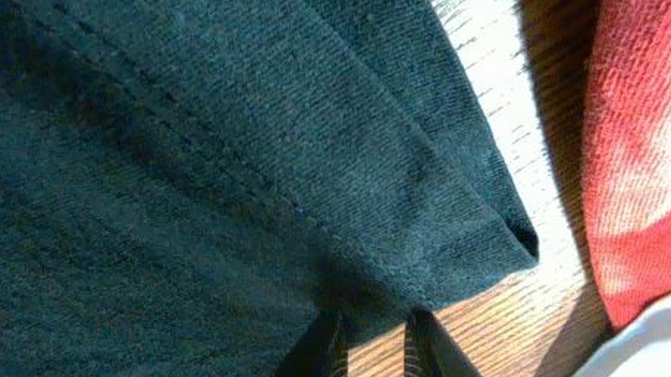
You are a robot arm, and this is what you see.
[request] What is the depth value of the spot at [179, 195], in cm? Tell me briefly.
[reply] Close to 7.5 centimetres.
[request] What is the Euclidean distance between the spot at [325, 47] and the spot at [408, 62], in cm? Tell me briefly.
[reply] Roughly 1.2 centimetres in a straight line.
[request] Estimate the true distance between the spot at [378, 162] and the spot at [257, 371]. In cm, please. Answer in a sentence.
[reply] I'd say 5.3 centimetres.
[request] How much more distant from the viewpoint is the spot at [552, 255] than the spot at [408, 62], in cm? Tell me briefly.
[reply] Looks like 3.1 centimetres.
